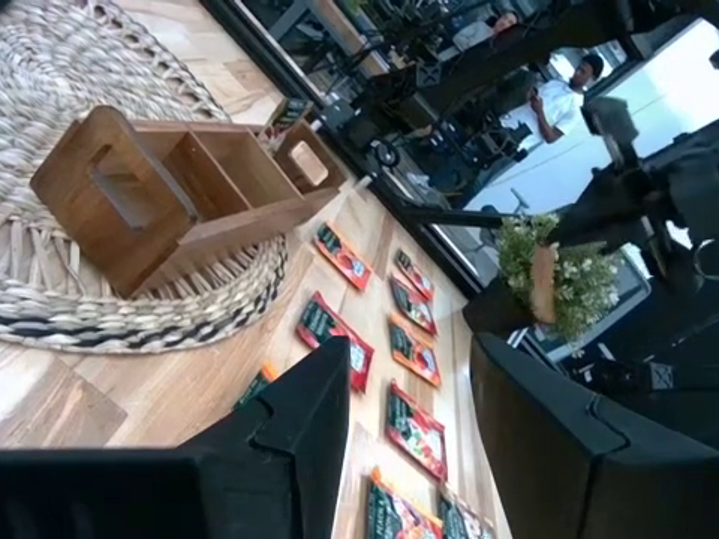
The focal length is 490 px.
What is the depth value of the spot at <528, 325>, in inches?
~26.9 in
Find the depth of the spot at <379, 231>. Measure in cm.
~65.7 cm
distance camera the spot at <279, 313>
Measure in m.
~0.362 m
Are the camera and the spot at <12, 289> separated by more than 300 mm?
no
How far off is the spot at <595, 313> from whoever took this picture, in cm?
~63.4 cm
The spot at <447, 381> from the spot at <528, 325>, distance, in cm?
~21.9 cm
